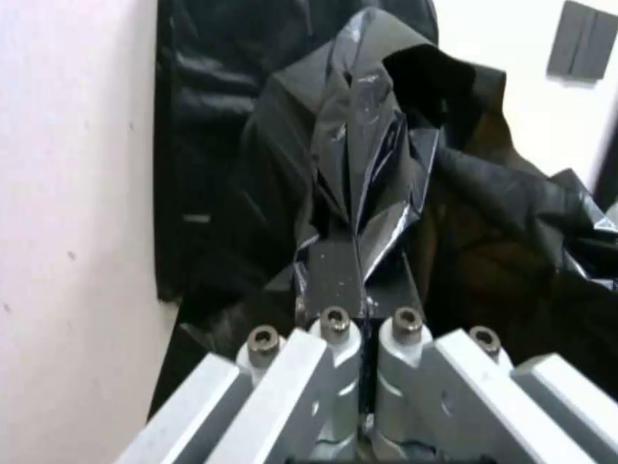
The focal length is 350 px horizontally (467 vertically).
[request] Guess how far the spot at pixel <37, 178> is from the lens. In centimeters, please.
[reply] 32.0 cm.
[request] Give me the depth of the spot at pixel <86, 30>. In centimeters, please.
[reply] 30.1 cm.
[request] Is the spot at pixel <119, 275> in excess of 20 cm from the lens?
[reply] Yes.
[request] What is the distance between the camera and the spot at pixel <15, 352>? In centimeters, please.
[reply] 35.9 cm.
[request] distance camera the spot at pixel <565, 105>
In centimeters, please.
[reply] 60.6 cm.
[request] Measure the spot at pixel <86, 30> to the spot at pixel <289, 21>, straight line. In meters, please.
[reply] 0.174 m.
